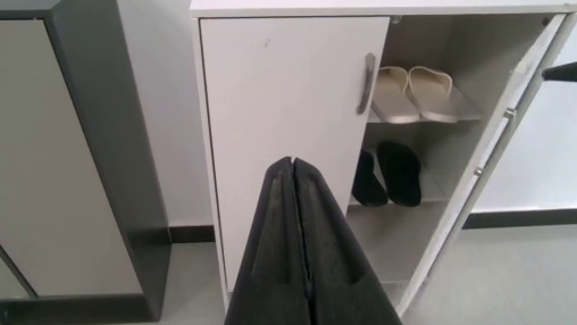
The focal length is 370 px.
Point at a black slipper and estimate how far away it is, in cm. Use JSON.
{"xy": [398, 159], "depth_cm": 87.5}
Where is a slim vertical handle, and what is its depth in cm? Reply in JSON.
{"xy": [370, 58], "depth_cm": 51.6}
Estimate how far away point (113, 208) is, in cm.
68.9
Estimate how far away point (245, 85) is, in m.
0.536
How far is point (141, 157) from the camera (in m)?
0.857
